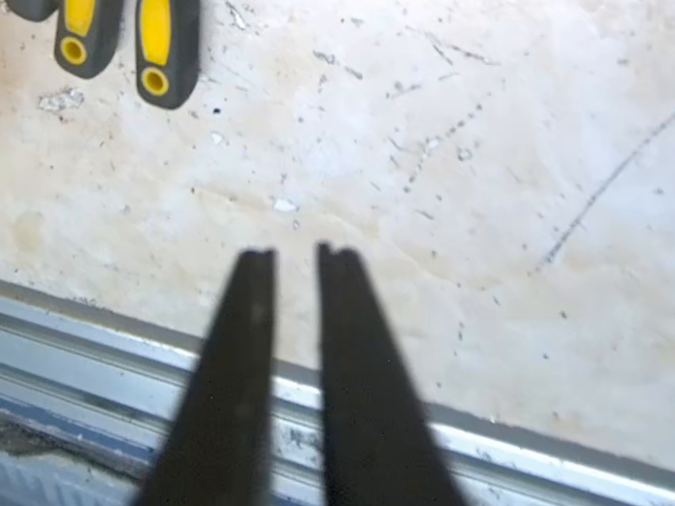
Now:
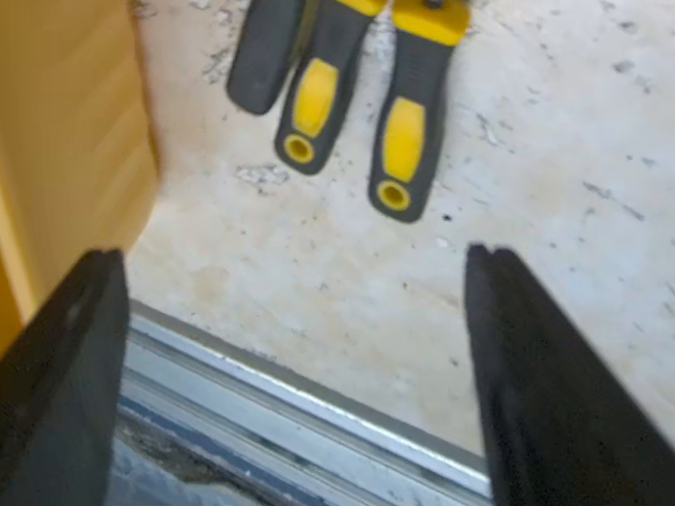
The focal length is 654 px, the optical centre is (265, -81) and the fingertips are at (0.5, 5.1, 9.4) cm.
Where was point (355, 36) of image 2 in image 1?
out of view
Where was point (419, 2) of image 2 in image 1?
out of view
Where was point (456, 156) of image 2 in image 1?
[215, 46]
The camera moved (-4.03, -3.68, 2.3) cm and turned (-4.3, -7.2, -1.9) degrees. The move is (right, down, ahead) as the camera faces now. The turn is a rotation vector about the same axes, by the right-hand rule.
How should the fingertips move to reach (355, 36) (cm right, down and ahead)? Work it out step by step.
Match in image 1: out of view, so can't triangulate
Estimated depth ≈ 15.3 cm
Right of the camera ≈ 2.1 cm
Down from the camera ≈ 2.5 cm
From the fingertips = (right, down, depth) − fingertips = (2.1, 2.5, 15.3) − (0.5, 5.1, 9.4) = (1.6, -2.6, 5.9) cm
Between the fingers? no
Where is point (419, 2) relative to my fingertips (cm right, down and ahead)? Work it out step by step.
Match in image 1: out of view, so can't triangulate
Estimated depth ≈ 14.6 cm
Right of the camera ≈ 3.4 cm
Down from the camera ≈ 1.7 cm
From the fingertips = (right, down, depth) − fingertips = (3.4, 1.7, 14.6) − (0.5, 5.1, 9.4) = (2.9, -3.4, 5.2) cm
Between the fingers? no
